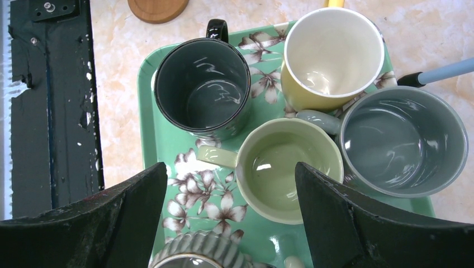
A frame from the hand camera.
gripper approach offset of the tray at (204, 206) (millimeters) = 40
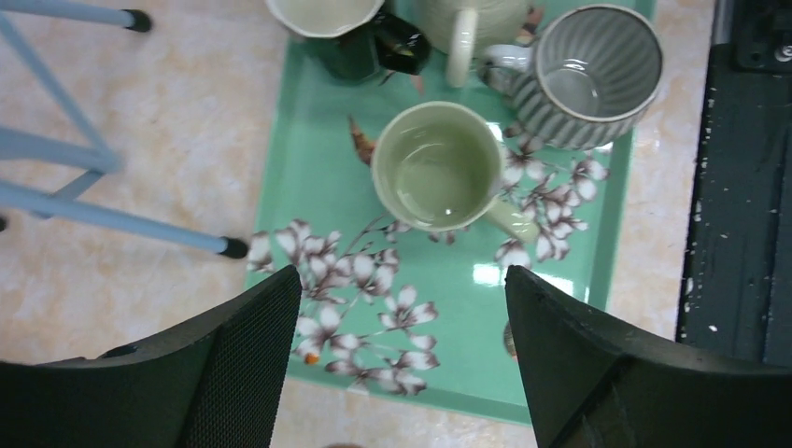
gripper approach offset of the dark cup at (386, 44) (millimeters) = 191
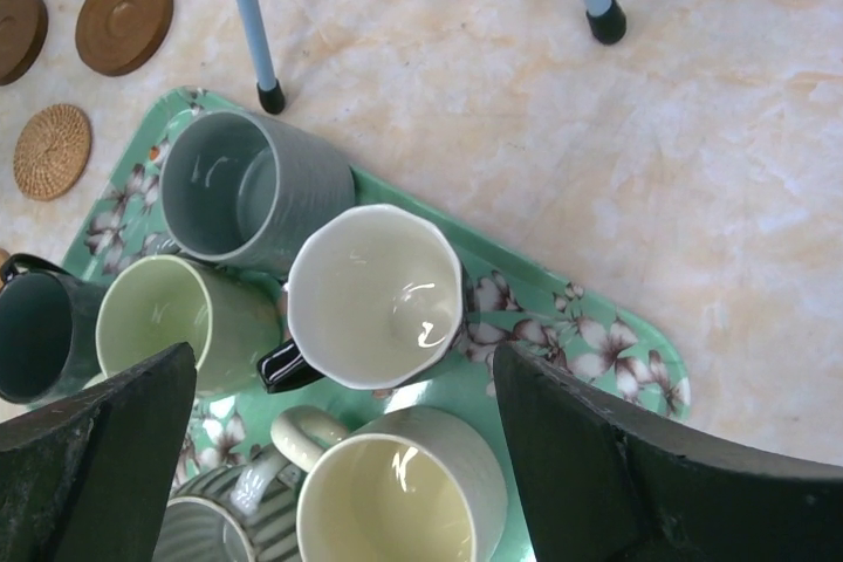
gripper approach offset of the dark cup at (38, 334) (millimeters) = 137
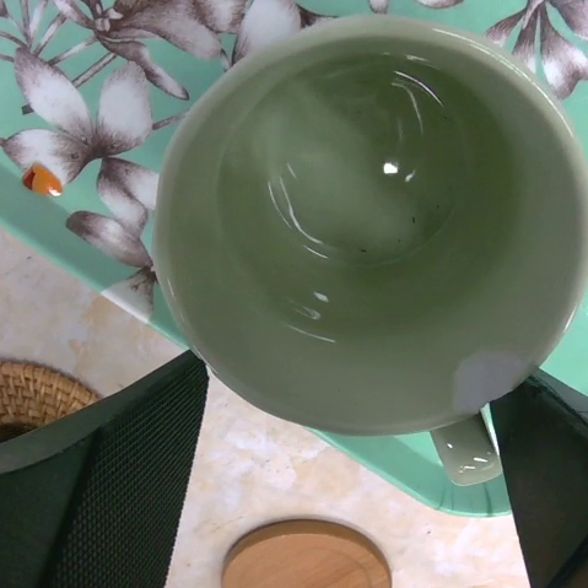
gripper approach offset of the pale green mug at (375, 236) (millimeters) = 33
